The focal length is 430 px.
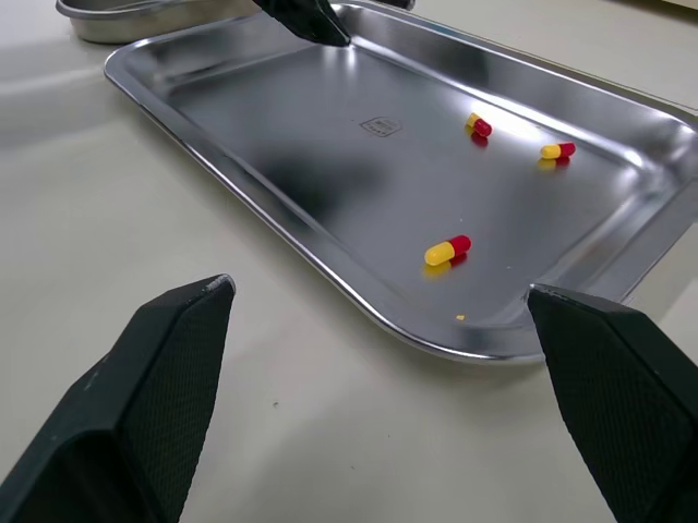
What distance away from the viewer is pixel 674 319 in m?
0.16

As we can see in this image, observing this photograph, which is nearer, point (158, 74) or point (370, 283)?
point (370, 283)

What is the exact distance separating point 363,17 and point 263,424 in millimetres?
337

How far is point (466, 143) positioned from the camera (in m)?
0.25

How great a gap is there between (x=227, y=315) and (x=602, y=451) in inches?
3.12

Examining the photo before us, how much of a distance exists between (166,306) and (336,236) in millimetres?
119

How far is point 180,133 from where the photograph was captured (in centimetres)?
21.0

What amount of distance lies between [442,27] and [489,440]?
0.29 metres

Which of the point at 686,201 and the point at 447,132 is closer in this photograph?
the point at 686,201

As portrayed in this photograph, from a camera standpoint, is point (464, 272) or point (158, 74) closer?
point (464, 272)

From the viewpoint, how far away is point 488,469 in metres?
0.12

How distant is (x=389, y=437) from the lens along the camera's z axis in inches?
5.06

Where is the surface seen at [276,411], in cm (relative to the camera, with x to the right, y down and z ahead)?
(-2.3, 4.7, 13.5)

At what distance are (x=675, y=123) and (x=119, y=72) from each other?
0.31 metres

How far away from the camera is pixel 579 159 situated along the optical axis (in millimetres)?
230

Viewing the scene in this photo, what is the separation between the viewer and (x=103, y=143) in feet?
0.84

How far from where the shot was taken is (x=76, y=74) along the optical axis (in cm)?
32.2

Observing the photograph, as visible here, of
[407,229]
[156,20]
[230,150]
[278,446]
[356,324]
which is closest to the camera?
[278,446]

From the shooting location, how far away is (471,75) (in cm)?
29.4

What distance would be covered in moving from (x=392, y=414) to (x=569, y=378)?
63mm

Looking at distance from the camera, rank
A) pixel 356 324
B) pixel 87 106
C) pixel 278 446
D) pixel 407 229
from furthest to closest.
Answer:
pixel 87 106
pixel 407 229
pixel 356 324
pixel 278 446

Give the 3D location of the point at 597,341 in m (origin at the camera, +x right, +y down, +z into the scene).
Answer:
(0.045, 0.014, 0.076)

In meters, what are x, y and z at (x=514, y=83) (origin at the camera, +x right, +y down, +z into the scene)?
(0.106, -0.115, 0.271)
